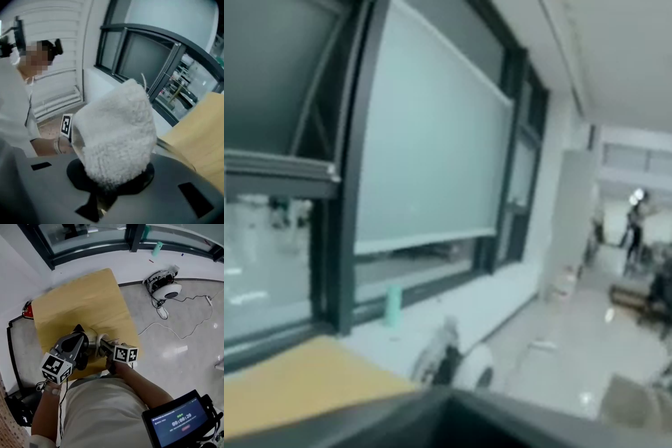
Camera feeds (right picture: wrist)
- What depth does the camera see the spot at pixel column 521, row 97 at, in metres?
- 2.256 metres
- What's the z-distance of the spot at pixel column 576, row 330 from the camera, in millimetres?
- 2151 millimetres
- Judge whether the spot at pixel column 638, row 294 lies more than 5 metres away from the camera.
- No
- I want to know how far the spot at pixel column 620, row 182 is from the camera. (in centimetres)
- 496.7 centimetres
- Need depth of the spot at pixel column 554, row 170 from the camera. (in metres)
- 2.770 metres
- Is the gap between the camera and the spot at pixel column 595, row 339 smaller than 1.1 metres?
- No
